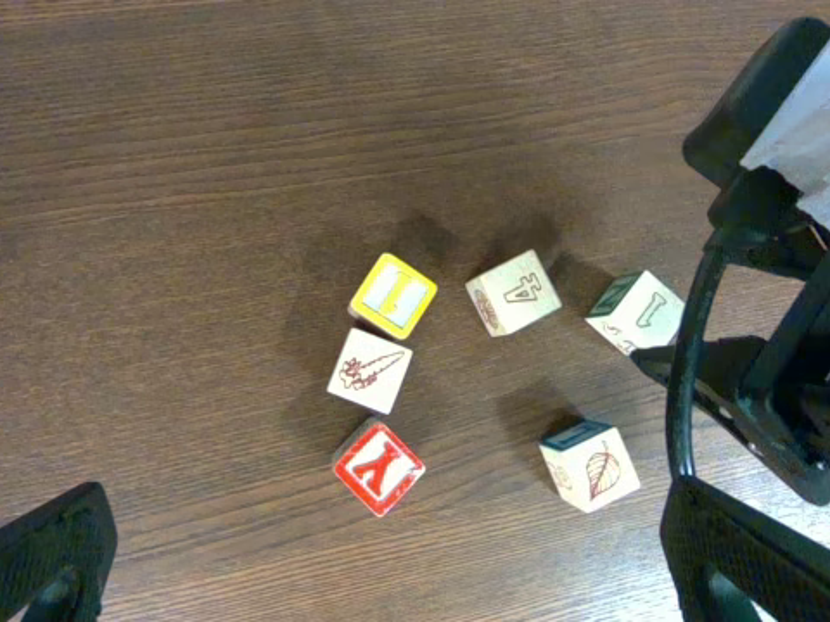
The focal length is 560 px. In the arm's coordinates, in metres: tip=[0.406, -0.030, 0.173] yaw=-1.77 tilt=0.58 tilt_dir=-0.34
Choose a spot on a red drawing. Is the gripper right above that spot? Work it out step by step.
Red drawing: pixel (353, 379)
Going straight down, the gripper lands at: (358, 431)
Gap right in the picture ≈ -0.003 m
Gap up in the picture ≈ 0.023 m
Picture right, in the arm's axes = (cos(yaw), sin(yaw)) = (cos(-1.77), sin(-1.77)) = (-0.198, -0.980)
Picture up, in the arm's axes = (-sin(yaw), cos(yaw)) = (0.980, -0.198)
Move = gap right × picture right + gap up × picture up = -0.003 × (-0.198, -0.980) + 0.023 × (0.980, -0.198) = (0.023, -0.002) m
Target = tip + move = (0.406, -0.030) + (0.023, -0.002) = (0.429, -0.032) m
Distance to move = √(0.023² + (-0.002)²) = 0.023 m
Lined up (within 0.02 m)? 0.023 ≥ 0.02, so no
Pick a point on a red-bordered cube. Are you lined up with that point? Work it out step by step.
Red-bordered cube: pixel (377, 465)
Going straight down, the gripper lands at: (358, 431)
Gap right in the picture ≈ 0.009 m
Gap up in the picture ≈ -0.014 m
Picture right, in the arm's axes = (cos(yaw), sin(yaw)) = (cos(-1.77), sin(-1.77)) = (-0.198, -0.980)
Picture up, in the arm's axes = (-sin(yaw), cos(yaw)) = (0.980, -0.198)
Move = gap right × picture right + gap up × picture up = 0.009 × (-0.198, -0.980) + (-0.014) × (0.980, -0.198) = (-0.016, -0.006) m
Target = tip + move = (0.406, -0.030) + (-0.016, -0.006) = (0.390, -0.036) m
Distance to move = √((-0.016)² + (-0.006)²) = 0.017 m
Lined up (within 0.02 m)? 0.017 < 0.02, so yes
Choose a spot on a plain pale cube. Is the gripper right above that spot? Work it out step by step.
Plain pale cube: pixel (512, 292)
Going straight down, the gripper lands at: (358, 431)
Gap right in the picture ≈ 0.070 m
Gap up in the picture ≈ 0.064 m
Picture right, in the arm's axes = (cos(yaw), sin(yaw)) = (cos(-1.77), sin(-1.77)) = (-0.198, -0.980)
Picture up, in the arm's axes = (-sin(yaw), cos(yaw)) = (0.980, -0.198)
Move = gap right × picture right + gap up × picture up = 0.070 × (-0.198, -0.980) + 0.064 × (0.980, -0.198) = (0.049, -0.081) m
Target = tip + move = (0.406, -0.030) + (0.049, -0.081) = (0.455, -0.111) m
Distance to move = √(0.049² + (-0.081)²) = 0.095 m
Lined up (within 0.02 m)? 0.095 ≥ 0.02, so no
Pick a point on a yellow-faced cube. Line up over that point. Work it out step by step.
Yellow-faced cube: pixel (393, 299)
Going straight down, the gripper lands at: (358, 431)
Gap right in the picture ≈ 0.015 m
Gap up in the picture ≈ 0.059 m
Picture right, in the arm's axes = (cos(yaw), sin(yaw)) = (cos(-1.77), sin(-1.77)) = (-0.198, -0.980)
Picture up, in the arm's axes = (-sin(yaw), cos(yaw)) = (0.980, -0.198)
Move = gap right × picture right + gap up × picture up = 0.015 × (-0.198, -0.980) + 0.059 × (0.980, -0.198) = (0.055, -0.026) m
Target = tip + move = (0.406, -0.030) + (0.055, -0.026) = (0.461, -0.056) m
Distance to move = √(0.055² + (-0.026)²) = 0.061 m
Lined up to begin with (within 0.02 m)? 0.061 ≥ 0.02, so no
